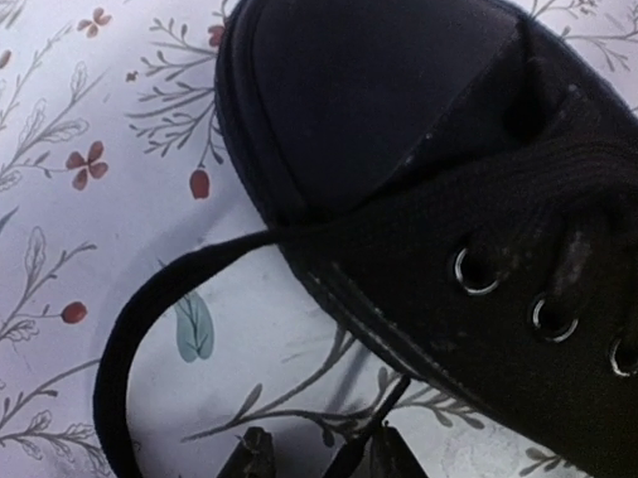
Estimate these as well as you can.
**distance camera the spot at column 503, row 57
I need it in centimeters.**
It's roughly 7.1 cm from the lens.

**How far is the spot at column 63, row 193 located from the spot at column 267, row 159, in centimeters?**
Just about 7.4 cm.

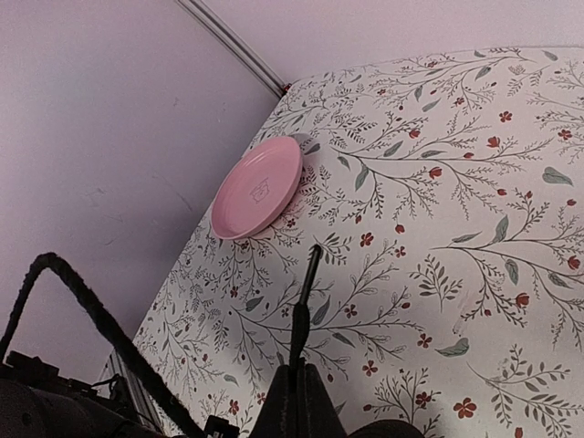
**distance camera the spot at column 99, row 241
I need it in centimeters.**
It's roughly 56.5 cm from the lens.

**How far is the spot at column 360, row 112 located from the spot at column 67, row 87, in centimeters?**
Just about 55.2 cm.

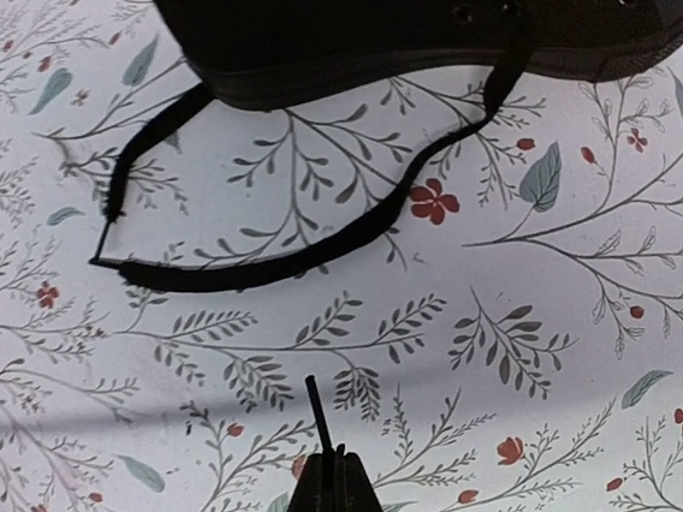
**distance camera the spot at column 271, row 498
I need it in centimeters.**
It's roughly 14.3 cm from the lens.

**How far is the spot at column 510, row 31 located from the spot at column 243, row 39, in centimeters?**
Just about 9.5 cm.

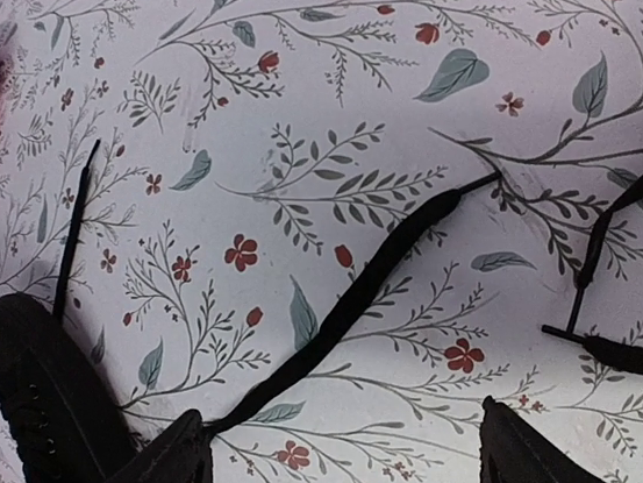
**distance camera the spot at column 451, row 120
I need it in centimeters.**
It's roughly 14.9 cm from the lens.

**How far is the spot at column 572, row 449 located from the spot at column 128, row 160, in centimeters?**
Just about 26.3 cm.

